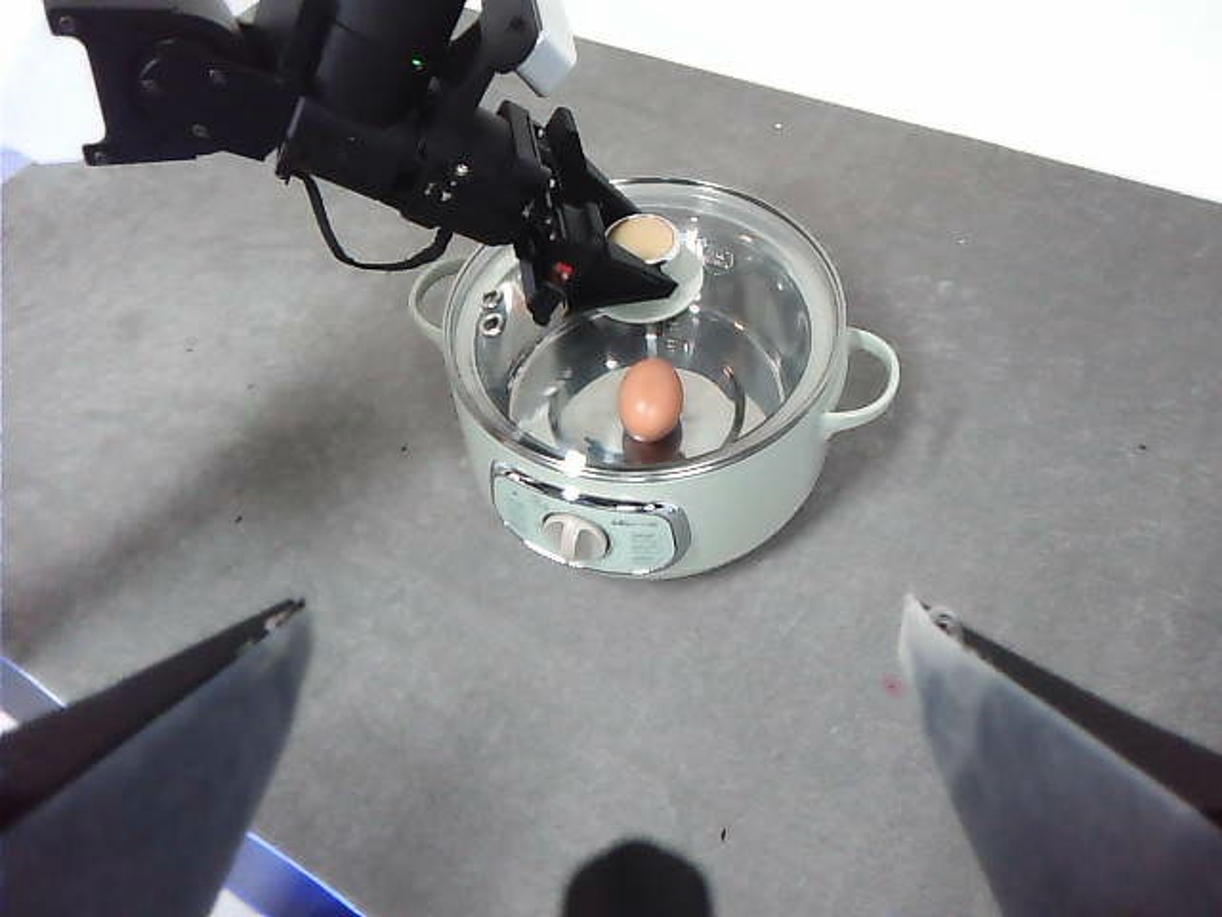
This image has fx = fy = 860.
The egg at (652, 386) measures 0.04 metres across.
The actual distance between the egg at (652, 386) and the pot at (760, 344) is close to 0.09 metres.
